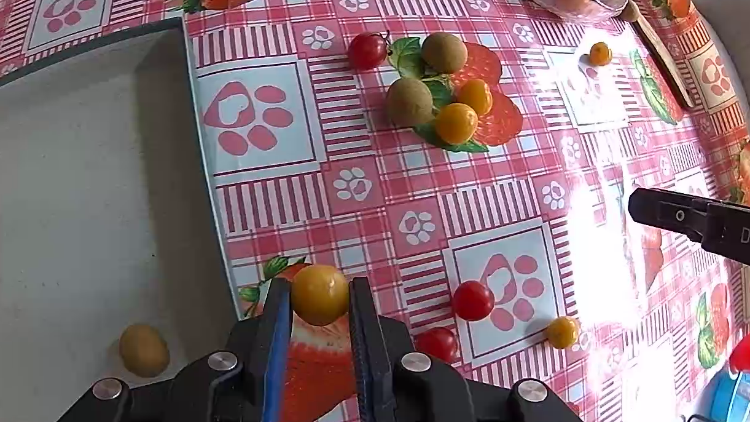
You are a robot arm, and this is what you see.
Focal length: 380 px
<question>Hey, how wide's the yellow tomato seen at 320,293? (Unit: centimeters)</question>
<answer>Maybe 1.7 centimeters.</answer>
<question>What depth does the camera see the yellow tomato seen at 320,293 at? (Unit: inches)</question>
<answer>It's roughly 4.4 inches from the lens.</answer>
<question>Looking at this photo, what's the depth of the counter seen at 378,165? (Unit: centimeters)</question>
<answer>It's about 20.1 centimeters away.</answer>
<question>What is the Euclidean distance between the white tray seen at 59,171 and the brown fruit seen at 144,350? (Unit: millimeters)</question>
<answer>It comes to 114 millimeters.</answer>
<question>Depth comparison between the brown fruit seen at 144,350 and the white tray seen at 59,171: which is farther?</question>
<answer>That would be the white tray.</answer>
